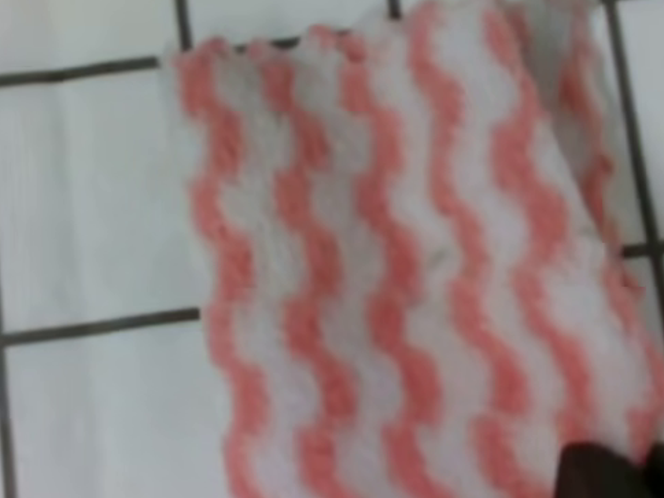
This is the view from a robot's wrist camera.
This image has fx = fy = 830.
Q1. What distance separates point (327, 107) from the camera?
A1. approximately 157 millimetres

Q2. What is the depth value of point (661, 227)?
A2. approximately 163 millimetres

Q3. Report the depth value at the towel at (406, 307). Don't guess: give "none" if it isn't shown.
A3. approximately 150 millimetres

